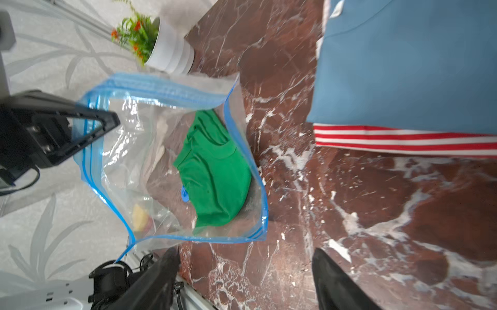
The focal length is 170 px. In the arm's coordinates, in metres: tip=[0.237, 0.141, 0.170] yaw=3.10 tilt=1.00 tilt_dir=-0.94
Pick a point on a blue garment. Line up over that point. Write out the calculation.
Blue garment: pixel (406, 72)
Spot straight below the gripper: (338, 229)
Offset right in the picture: about 0.085 m
Offset up in the picture: about 0.133 m
Picture right, in the arm's axes = (cos(yaw), sin(yaw)) = (cos(3.10), sin(3.10)) = (-0.999, 0.042)
Picture up, in the arm's axes = (-sin(yaw), cos(yaw)) = (-0.042, -0.999)
Move = offset right * picture right + offset up * picture up = 0.085 * (-0.999, 0.042) + 0.133 * (-0.042, -0.999) = (-0.091, -0.129) m
Goal = tip + move = (0.237, 0.141) + (-0.091, -0.129) = (0.146, 0.012) m
Distance to move = sqrt((-0.091)^2 + (-0.129)^2) = 0.158 m
Lined up to begin with (within 0.02 m)? 0.158 >= 0.02, so no
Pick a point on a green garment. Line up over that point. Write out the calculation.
Green garment: pixel (211, 165)
Spot straight below the gripper: (338, 229)
Offset right in the picture: about -0.239 m
Offset up in the picture: about 0.104 m
Picture right, in the arm's axes = (cos(yaw), sin(yaw)) = (cos(3.10), sin(3.10)) = (-0.999, 0.042)
Picture up, in the arm's axes = (-sin(yaw), cos(yaw)) = (-0.042, -0.999)
Move = offset right * picture right + offset up * picture up = -0.239 * (-0.999, 0.042) + 0.104 * (-0.042, -0.999) = (0.234, -0.114) m
Goal = tip + move = (0.237, 0.141) + (0.234, -0.114) = (0.471, 0.027) m
Distance to move = sqrt(0.234^2 + (-0.114)^2) = 0.260 m
Lined up to begin with (within 0.02 m)? 0.260 >= 0.02, so no
